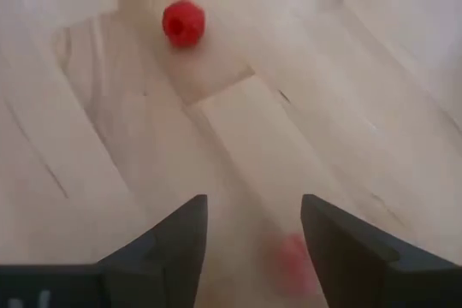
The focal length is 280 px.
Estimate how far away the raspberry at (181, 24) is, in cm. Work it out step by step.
Physical span ≈ 2.4 cm
Edge pixels: (162, 24), (204, 24)
Span in pixels = 204 − 162 = 42 px
Depth = focal length × physical span ÷ span in pixels = 280 × 2.4 ÷ 42 = 16.0 cm
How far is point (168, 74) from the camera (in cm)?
15.7
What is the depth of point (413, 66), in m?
0.191
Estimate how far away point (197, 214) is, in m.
0.086
